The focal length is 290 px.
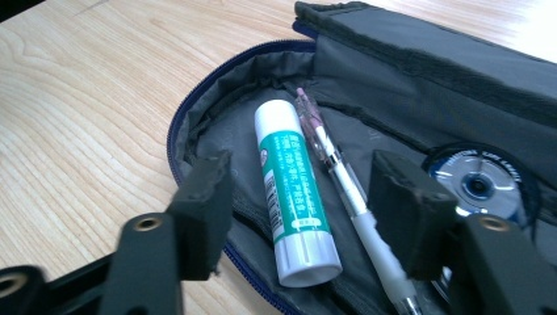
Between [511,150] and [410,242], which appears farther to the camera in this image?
[511,150]

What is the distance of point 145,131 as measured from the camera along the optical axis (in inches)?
8.02

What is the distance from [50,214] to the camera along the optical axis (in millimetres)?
174

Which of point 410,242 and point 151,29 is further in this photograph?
point 151,29

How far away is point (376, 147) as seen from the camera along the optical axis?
167 millimetres

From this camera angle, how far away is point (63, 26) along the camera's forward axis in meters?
0.302

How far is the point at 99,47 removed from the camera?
0.272 metres

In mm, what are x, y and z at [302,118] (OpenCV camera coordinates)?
(15, -23, 170)

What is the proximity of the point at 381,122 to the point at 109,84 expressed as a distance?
0.219 m

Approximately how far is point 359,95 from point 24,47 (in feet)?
1.096

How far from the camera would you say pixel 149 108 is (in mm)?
217

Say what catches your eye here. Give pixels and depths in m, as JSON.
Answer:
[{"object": "white pen", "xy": [348, 197], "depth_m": 0.142}, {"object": "round silver disc", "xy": [478, 183], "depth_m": 0.130}, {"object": "case", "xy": [419, 72], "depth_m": 0.147}, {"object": "glue stick", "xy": [293, 197], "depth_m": 0.123}]

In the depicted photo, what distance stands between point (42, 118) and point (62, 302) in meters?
0.224

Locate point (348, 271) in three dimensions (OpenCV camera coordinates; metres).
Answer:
(0.032, 0.052, 0.130)

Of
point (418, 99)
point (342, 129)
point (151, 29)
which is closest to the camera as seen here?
point (418, 99)

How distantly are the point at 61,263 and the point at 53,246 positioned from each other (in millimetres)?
14

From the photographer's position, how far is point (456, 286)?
0.065 m

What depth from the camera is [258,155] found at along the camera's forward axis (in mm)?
164
